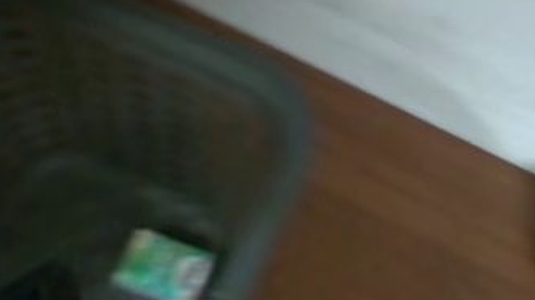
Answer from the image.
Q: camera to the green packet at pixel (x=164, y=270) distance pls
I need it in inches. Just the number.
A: 19.0
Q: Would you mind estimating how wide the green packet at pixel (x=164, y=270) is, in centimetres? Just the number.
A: 5.6
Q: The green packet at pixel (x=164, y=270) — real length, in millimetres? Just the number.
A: 81
